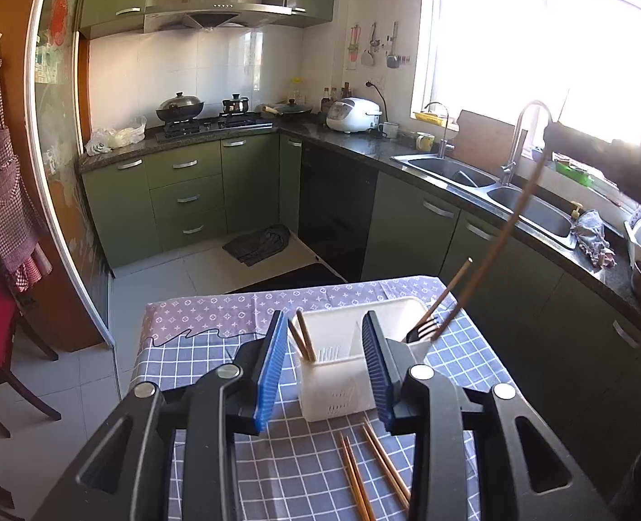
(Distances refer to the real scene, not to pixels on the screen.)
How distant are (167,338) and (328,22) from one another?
2.262m

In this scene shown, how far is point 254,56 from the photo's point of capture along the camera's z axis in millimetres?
1703

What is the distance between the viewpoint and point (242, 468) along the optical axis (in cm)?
26.0

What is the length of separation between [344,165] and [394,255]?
18.76 inches

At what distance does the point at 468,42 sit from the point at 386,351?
5.713ft

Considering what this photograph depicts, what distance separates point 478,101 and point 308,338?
5.130 feet

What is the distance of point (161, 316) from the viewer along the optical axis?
17.55 inches

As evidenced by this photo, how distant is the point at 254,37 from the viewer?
63.25 inches

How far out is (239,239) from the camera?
1.939m

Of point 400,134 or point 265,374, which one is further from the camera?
point 400,134

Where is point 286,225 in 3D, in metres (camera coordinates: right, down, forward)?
(-0.246, -0.256, 2.011)

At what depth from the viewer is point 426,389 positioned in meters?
0.069

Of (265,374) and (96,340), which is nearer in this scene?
(265,374)

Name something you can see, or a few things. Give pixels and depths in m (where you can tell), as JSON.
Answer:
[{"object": "double sink", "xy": [485, 181]}, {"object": "checked tablecloth", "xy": [271, 476], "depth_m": 0.256}, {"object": "stick", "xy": [505, 235]}, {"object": "white utensil holder", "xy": [340, 390], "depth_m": 0.270}, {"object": "dark fork", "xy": [421, 331], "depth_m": 0.274}]

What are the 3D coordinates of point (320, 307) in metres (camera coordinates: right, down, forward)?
(0.000, 0.084, 0.500)

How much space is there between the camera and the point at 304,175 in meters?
1.577

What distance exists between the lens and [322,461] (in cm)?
27.8

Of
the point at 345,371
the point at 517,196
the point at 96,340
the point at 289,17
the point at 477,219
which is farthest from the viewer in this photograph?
the point at 289,17
